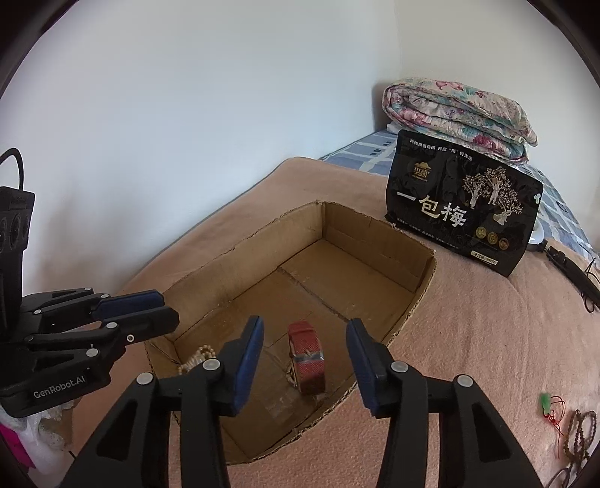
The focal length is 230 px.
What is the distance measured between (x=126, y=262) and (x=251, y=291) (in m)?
0.242

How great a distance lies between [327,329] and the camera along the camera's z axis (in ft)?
0.735

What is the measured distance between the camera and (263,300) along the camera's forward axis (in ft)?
0.846

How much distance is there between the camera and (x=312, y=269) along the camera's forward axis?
0.283m

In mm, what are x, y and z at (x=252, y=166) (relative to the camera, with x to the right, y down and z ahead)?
(-107, -207, 472)

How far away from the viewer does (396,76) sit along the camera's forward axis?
3.153 feet

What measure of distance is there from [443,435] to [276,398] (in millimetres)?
154

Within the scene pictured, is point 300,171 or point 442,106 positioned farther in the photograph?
point 442,106

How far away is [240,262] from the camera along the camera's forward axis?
252 millimetres

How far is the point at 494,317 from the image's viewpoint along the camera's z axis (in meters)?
0.204

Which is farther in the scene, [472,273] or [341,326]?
[472,273]

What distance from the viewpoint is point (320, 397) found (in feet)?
0.567

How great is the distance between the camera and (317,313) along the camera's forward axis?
0.785ft

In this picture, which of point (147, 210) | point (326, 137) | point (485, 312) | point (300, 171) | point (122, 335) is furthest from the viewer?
point (326, 137)

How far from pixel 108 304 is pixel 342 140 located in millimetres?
833

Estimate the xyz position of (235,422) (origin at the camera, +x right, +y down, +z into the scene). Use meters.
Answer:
(-0.057, 0.140, 0.159)

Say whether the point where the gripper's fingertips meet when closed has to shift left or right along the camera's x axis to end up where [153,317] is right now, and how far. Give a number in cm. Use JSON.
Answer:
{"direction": "left", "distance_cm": 9.2}

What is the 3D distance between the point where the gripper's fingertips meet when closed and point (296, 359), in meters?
0.036

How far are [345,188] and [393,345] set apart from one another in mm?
334

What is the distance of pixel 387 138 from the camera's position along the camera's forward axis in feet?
2.778

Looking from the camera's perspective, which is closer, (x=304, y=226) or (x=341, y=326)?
(x=341, y=326)

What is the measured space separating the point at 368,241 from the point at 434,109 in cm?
91.0

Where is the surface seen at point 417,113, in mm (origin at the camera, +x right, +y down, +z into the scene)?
(507, -638, 763)

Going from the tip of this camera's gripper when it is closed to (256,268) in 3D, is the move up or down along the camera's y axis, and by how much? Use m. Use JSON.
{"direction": "up", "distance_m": 0.027}

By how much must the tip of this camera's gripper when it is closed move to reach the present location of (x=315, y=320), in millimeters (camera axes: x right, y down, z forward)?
(13, 25, 105)

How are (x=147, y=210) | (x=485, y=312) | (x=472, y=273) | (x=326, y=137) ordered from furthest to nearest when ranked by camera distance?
(x=326, y=137), (x=147, y=210), (x=472, y=273), (x=485, y=312)

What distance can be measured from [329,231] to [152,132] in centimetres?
32.0
